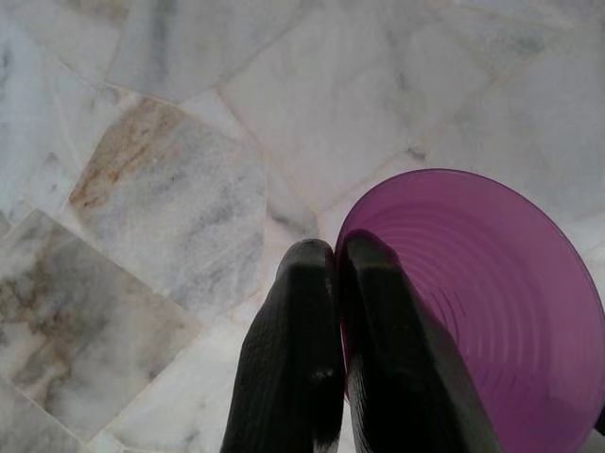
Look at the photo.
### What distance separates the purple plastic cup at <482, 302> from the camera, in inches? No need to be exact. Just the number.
5

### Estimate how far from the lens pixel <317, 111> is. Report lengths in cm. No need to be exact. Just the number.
71

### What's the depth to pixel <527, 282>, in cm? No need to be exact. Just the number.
12

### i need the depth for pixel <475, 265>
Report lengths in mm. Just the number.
128

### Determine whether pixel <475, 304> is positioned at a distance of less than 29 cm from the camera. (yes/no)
Yes.

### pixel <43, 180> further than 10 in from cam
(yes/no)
Yes.

